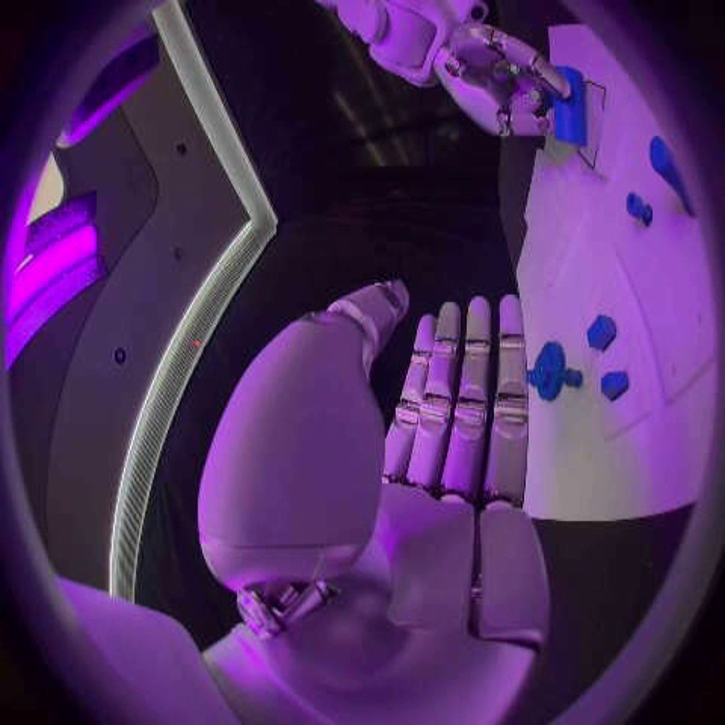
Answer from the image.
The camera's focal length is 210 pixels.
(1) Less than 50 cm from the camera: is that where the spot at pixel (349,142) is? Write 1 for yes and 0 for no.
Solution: 0
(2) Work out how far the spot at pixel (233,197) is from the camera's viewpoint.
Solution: Maybe 114.2 cm.
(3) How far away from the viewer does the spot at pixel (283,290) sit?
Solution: Looks like 107.5 cm.
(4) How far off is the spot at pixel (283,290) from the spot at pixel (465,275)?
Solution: I get 94.0 cm.
